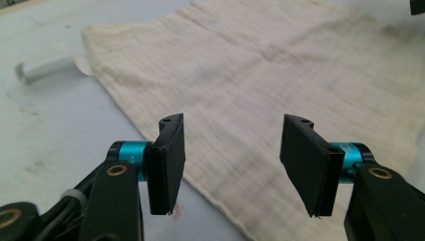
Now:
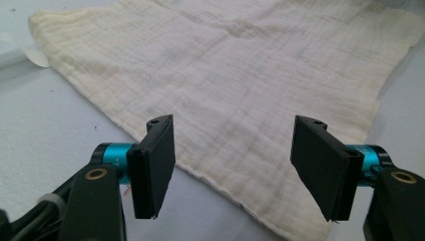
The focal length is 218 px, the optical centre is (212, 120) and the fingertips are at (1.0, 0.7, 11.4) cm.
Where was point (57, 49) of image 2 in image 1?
[100, 60]
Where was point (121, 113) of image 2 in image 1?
[151, 128]
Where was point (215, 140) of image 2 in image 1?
[235, 168]
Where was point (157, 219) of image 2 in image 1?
out of view
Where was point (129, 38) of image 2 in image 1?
[166, 55]
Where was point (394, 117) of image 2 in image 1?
out of view
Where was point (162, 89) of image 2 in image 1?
[191, 108]
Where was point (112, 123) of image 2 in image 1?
[142, 136]
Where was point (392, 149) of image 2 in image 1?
out of view
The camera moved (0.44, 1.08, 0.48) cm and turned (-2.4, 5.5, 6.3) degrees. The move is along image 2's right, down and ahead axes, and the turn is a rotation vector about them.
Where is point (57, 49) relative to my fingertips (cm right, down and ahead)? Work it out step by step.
Same point in image 1: (100, 60)
Lens distortion: small
Without the rotation = (100, 60) rotated by (2.4, -5.5, -6.3) degrees = (64, 61)
Disparity in y = 61 - 49 = 12 px
Pixels from centre = 61 - 120 = -59 px
Depth = (focal length * move down - pixels from centre * move ahead) / disparity = (218 * 1.08 - (-59) * 0.48) / 12 = (235.44 - (-28.32)) / 12 = 263.76 / 12 = 22.0 cm
Right of the camera ~ -15.9 cm
Down from the camera ~ -7.2 cm
Offset = (right, down, depth) - fingertips = (-15.9, -7.2, 22.0) - (1.0, 0.7, 11.4) = (-16.9, -7.9, 10.6) cm
Would closing now pinch that exact spot? no
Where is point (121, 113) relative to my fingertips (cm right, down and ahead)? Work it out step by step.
Same point in image 1: (151, 128)
Lens distortion: small
Without the rotation = (151, 128) rotated by (2.4, -5.5, -6.3) degrees = (129, 127)
Disparity in y = 127 - 113 = 14 px
Pixels from centre = 127 - 120 = 7 px
Depth = (focal length * move down - pixels from centre * move ahead) / disparity = (218 * 1.08 - 7 * 0.48) / 14 = (235.44 - 3.36) / 14 = 232.08 / 14 = 16.6 cm
Right of the camera = (x - centre x) * depth / focal length = (121 - 212) * 16.6 / 218 = -6.9 cm
Down from the camera = (y - centre y) * depth / focal length = (113 - 120) * 16.6 / 218 = -0.5 cm
Offset = (right, down, depth) - fingertips = (-6.9, -0.5, 16.6) - (1.0, 0.7, 11.4) = (-7.9, -1.2, 5.2) cm
Would closing now pinch that exact spot? no
